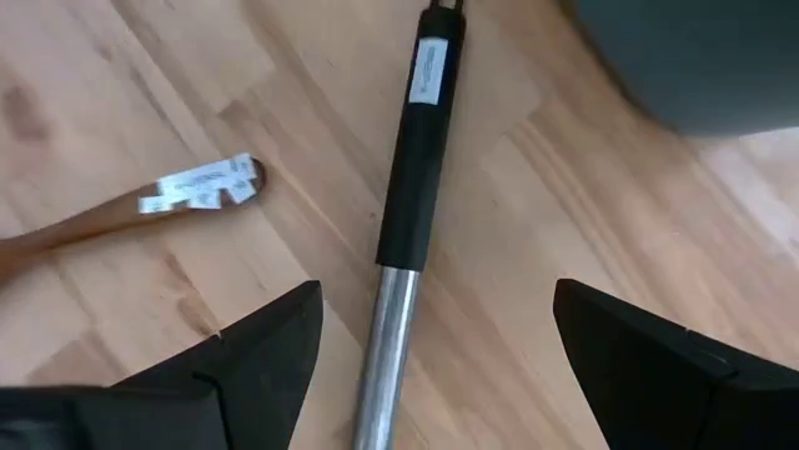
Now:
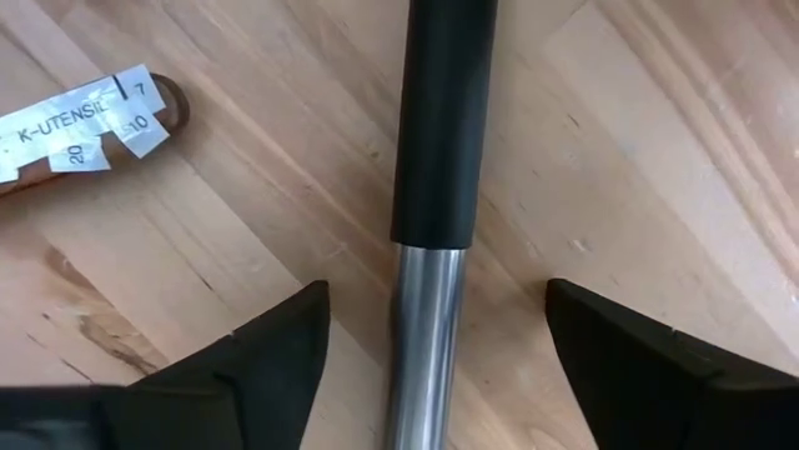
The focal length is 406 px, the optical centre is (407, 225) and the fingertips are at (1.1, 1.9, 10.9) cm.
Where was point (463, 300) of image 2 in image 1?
[418, 306]
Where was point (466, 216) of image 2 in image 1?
[420, 254]
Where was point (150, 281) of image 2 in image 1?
[225, 280]
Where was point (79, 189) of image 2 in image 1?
[198, 221]
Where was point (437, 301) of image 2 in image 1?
[401, 302]
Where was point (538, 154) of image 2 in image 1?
[473, 223]
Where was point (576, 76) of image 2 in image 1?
[498, 178]
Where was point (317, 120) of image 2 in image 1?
[340, 191]
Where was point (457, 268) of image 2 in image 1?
[415, 283]
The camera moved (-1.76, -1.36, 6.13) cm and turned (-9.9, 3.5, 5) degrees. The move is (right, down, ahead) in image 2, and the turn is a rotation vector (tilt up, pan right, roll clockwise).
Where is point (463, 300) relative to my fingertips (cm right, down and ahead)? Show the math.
Same point in image 1: (418, 306)
Lens distortion: small
Corrected for the turn = (418, 306) rotated by (9.9, -3.5, -5) degrees = (397, 235)
Parallax in x = 397 - 463 = -66 px
Pixels from centre = 397 - 407 = -10 px
Depth = (focal length * move right - pixels from centre * move ahead) / parallax = (406 * (-1.76) - (-10) * 6.13) / (-66) = (-714.56 - (-61.3)) / (-66) = -653.26 / (-66) = 9.9 cm
Right of the camera = (x - centre x) * depth / focal length = (463 - 407) * 9.9 / 406 = 1.4 cm
Down from the camera = (y - centre y) * depth / focal length = (300 - 225) * 9.9 / 406 = 1.8 cm
From the fingertips = (right, down, depth) - fingertips = (1.4, 1.8, 9.9) - (1.1, 1.9, 10.9) = (0.3, -0.1, -1.0) cm
Would closing now pinch that exact spot? yes
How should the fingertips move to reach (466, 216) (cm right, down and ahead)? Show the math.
Same point in image 1: (420, 254)
Lens distortion: small
Corrected for the turn = (420, 254) rotated by (9.9, -3.5, -5) degrees = (395, 184)
Parallax in x = 395 - 466 = -71 px
Pixels from centre = 395 - 407 = -12 px
Depth = (focal length * move right - pixels from centre * move ahead) / parallax = (406 * (-1.76) - (-12) * 6.13) / (-71) = (-714.56 - (-73.56)) / (-71) = -641 / (-71) = 9.0 cm
Right of the camera = (x - centre x) * depth / focal length = (466 - 407) * 9.0 / 406 = 1.3 cm
Down from the camera = (y - centre y) * depth / focal length = (216 - 225) * 9.0 / 406 = -0.2 cm
From the fingertips = (right, down, depth) - fingertips = (1.3, -0.2, 9.0) - (1.1, 1.9, 10.9) = (0.2, -2.1, -1.9) cm
Would closing now pinch that exact spot? no
